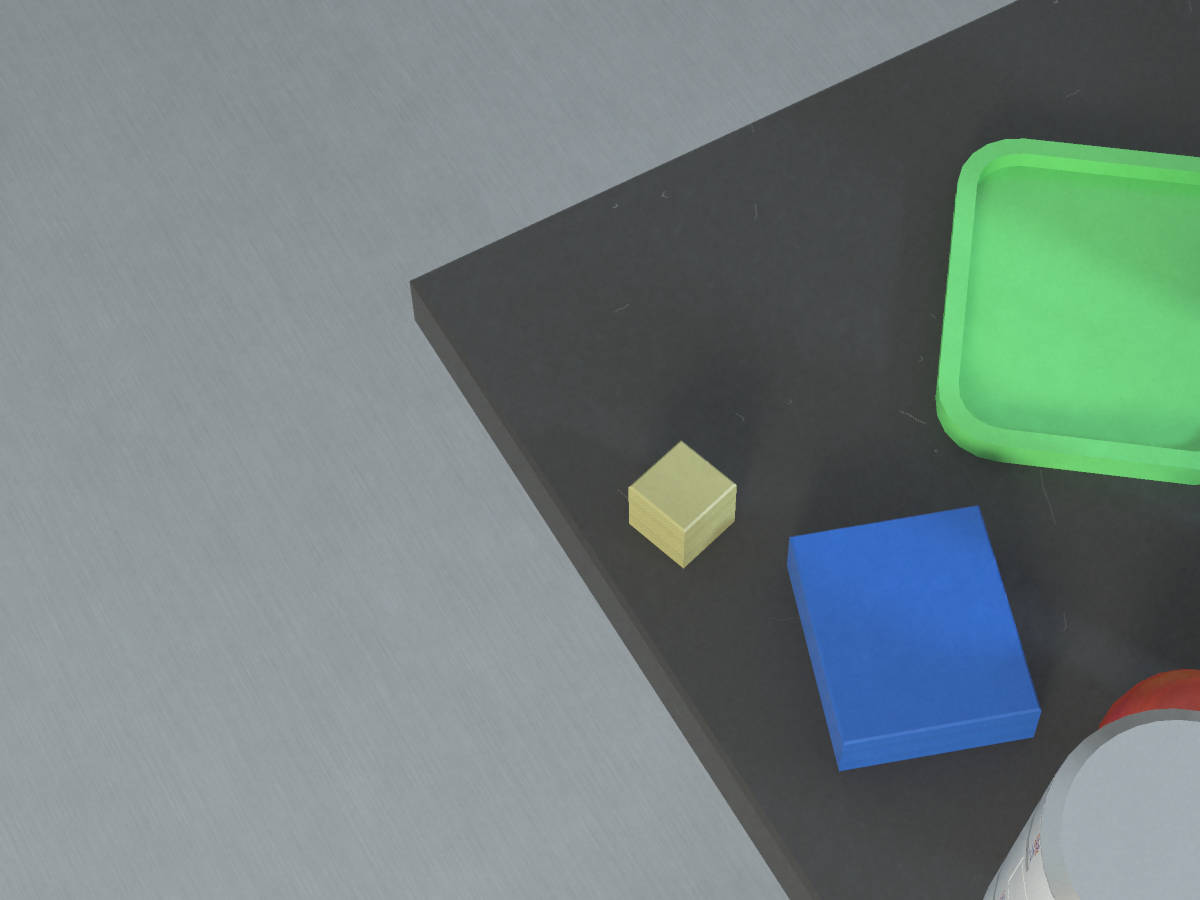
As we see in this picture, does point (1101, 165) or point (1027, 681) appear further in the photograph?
point (1101, 165)

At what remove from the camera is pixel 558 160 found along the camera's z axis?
212.0 centimetres

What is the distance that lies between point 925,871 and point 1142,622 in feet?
0.401

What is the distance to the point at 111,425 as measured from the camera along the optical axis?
6.526 feet

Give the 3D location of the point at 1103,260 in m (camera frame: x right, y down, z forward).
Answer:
(0.189, -0.071, 0.964)

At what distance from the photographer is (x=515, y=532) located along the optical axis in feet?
6.342

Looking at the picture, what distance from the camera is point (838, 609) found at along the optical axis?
86.6 cm

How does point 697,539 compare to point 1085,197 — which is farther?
point 1085,197

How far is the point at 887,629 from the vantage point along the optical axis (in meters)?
0.862

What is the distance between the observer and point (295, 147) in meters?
2.131

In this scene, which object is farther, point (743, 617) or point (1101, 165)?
point (1101, 165)

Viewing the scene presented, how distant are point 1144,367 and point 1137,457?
4.5 centimetres

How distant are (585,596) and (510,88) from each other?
19.36 inches

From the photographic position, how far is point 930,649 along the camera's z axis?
2.813ft

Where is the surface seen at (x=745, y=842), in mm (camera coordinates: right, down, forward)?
(102, 275, 1798)

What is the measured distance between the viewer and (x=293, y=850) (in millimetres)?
1800

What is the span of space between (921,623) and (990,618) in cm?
2.3

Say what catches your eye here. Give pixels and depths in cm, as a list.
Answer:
- box (911,638): 86.0 cm
